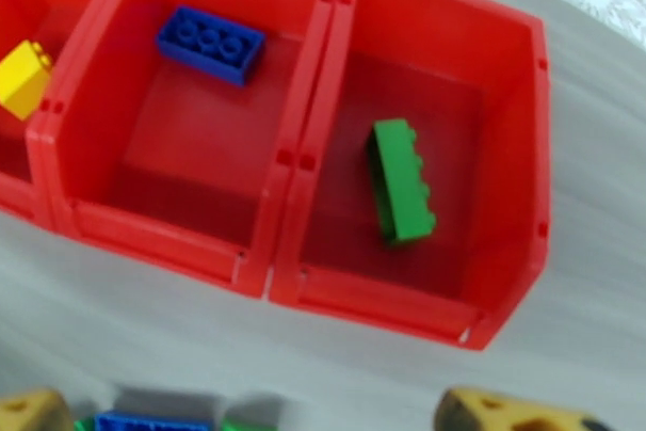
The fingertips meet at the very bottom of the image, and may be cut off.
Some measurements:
axial distance tip to the red tray at pixel [302, 158] = 0.111 meters
Wrist-cam up/down from the tool axis toward the red tray at pixel [302, 158] = up
lateral correction for the red tray at pixel [302, 158] = right 0.015 meters
